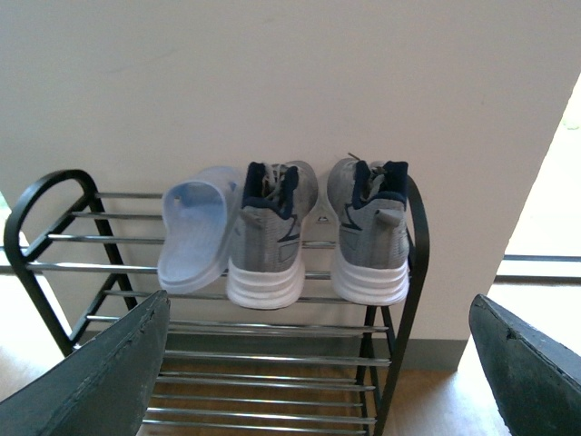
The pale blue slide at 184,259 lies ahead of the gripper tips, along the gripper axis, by 26 cm.
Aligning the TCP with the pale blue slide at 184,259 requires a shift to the left.
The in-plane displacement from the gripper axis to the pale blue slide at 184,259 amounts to 13 cm left and 17 cm down.
